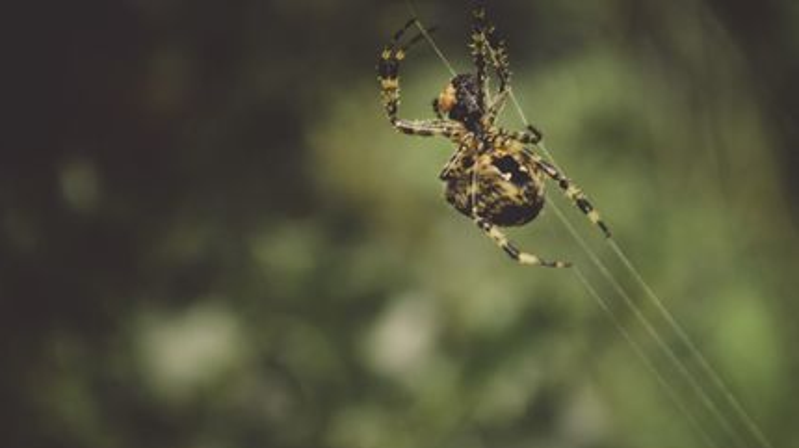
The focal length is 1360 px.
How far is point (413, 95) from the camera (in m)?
0.146
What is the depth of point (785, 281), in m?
0.140
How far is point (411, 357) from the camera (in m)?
0.149
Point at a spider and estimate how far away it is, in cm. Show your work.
Pixel: (482, 144)
Edges: (406, 23), (562, 266)
Span in pixels = sqrt((562 - 406)**2 + (266 - 23)**2) = 289 px
Real span ~ 2.4 cm
Distance from the camera = focal length * real span / span in pixels = 1360 * 2.4 / 289 = 11.3 cm
